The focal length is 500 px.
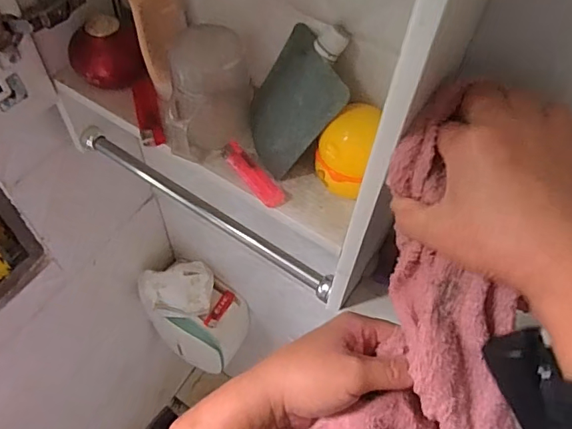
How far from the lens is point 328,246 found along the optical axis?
16.99 inches

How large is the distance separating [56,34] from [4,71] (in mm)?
67

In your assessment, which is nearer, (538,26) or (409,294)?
(538,26)

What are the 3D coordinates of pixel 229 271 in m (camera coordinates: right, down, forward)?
(-0.117, 0.118, 1.026)

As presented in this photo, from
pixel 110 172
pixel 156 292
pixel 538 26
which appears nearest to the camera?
pixel 538 26

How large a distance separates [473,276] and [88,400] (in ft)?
3.209

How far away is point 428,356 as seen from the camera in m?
0.325

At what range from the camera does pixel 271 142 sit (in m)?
0.468

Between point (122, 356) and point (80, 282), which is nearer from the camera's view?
point (80, 282)

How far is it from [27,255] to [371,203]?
1.853ft

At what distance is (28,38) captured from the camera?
489mm

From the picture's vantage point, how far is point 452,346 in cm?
32.9

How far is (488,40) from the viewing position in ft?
1.091

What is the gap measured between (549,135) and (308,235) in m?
0.213

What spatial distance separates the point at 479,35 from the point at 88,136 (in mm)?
481

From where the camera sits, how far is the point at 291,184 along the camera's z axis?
46.7 centimetres

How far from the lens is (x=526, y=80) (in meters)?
0.338

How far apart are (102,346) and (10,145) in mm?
567

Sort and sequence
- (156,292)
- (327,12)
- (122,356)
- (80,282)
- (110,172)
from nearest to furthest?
1. (327,12)
2. (110,172)
3. (80,282)
4. (156,292)
5. (122,356)

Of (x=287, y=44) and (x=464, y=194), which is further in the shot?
(x=287, y=44)

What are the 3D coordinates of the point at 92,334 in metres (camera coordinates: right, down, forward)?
(-0.371, 0.229, 0.955)

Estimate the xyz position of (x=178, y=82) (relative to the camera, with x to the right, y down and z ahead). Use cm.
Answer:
(-9.5, -11.6, 43.7)

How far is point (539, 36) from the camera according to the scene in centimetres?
31.6
